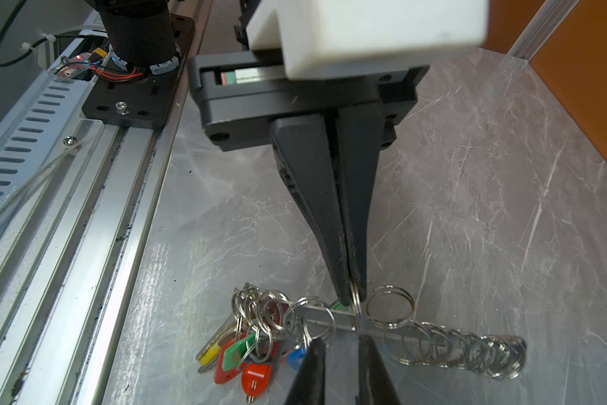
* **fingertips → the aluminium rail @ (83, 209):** 25.4 centimetres
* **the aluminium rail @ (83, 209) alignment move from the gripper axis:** left 21.1 centimetres, down 2.9 centimetres
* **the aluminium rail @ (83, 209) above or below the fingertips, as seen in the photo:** above
